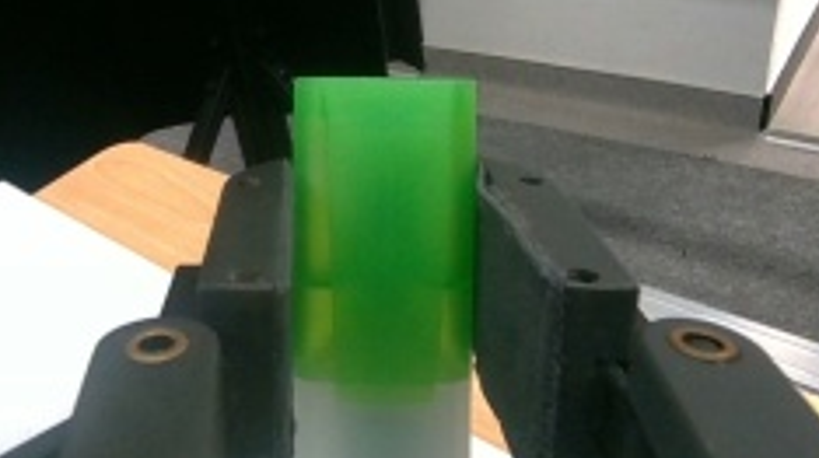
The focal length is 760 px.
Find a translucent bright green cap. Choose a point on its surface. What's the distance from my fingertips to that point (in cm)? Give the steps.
Where the fingertips would meet: pixel (374, 225), depth ~ 11.2 cm
Translucent bright green cap: pixel (383, 131), depth ~ 9.0 cm
Forward = object depth - fingertip depth = 9.0 - 11.2 = -2.2 cm
Right of the fingertips ~ -0.1 cm
Down from the fingertips ~ -1.2 cm
Total distance = sqrt(forward**2 + right**2 + down**2) = sqrt((-2.2)**2 + (-0.1)**2 + (-1.2)**2) = 2.5 cm
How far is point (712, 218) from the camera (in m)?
1.321
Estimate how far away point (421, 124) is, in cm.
9.0
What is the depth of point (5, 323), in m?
0.394
